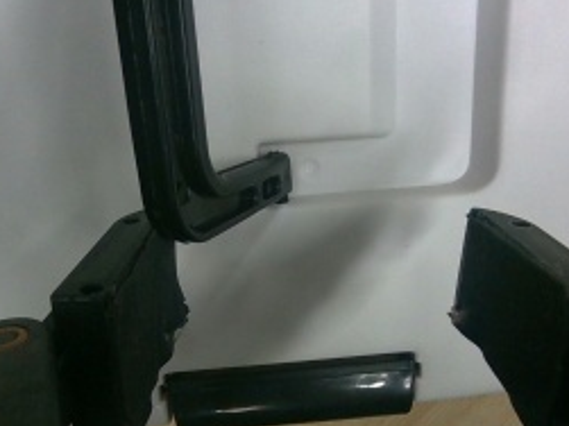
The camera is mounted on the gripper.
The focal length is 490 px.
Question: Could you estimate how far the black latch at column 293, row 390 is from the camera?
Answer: I'd estimate 136 millimetres.

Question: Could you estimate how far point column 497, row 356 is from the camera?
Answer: I'd estimate 88 millimetres.

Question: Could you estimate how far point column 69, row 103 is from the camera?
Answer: I'd estimate 116 millimetres.

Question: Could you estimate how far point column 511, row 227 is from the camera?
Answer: I'd estimate 90 millimetres.

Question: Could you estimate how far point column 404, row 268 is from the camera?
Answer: I'd estimate 133 millimetres.

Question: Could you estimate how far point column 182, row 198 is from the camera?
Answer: I'd estimate 71 millimetres.

